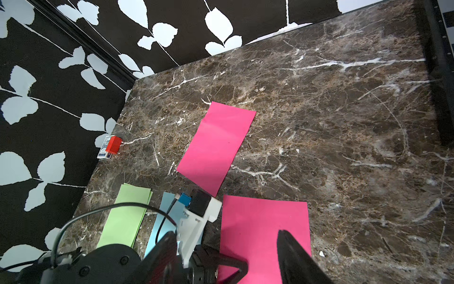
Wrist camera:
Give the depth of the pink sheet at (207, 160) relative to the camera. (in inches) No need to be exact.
16 in

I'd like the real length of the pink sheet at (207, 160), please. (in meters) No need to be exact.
0.21 m

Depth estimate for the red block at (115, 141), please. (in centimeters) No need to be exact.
60 cm

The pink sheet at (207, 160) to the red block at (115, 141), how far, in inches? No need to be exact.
17 in

